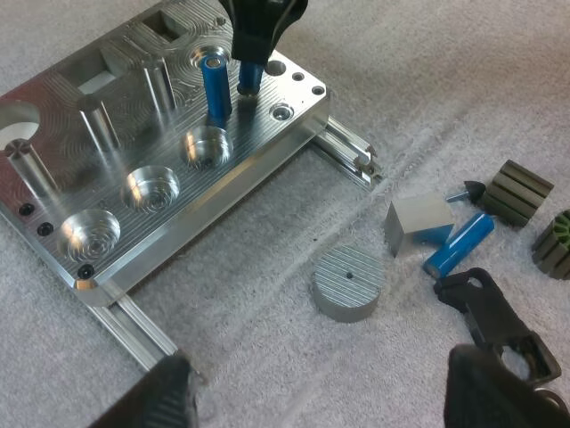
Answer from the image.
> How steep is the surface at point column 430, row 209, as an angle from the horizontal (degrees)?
1
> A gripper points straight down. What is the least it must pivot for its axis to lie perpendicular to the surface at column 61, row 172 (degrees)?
2
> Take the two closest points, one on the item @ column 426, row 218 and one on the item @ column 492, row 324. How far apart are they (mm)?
25
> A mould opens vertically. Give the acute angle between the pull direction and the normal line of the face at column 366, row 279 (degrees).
1
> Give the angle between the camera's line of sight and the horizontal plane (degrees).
58
